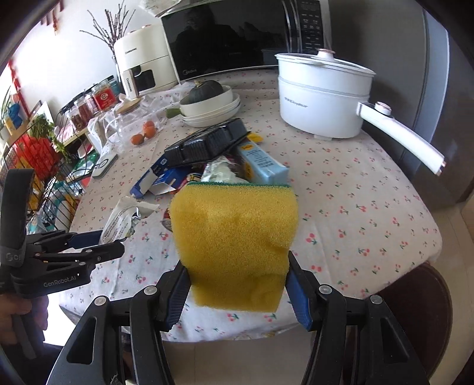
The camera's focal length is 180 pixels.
Input: Between the table seen at 370,213 and the yellow sponge seen at 235,249, which is nearer the lens? Answer in a sentence.
Output: Checking the yellow sponge seen at 235,249 against the table seen at 370,213, the one with less depth is the yellow sponge.
Input: I'm curious how wide the yellow sponge seen at 235,249 is. Answer in cm. Answer in a sentence.
Output: From the image, the width of the yellow sponge seen at 235,249 is estimated at 6.0 cm.
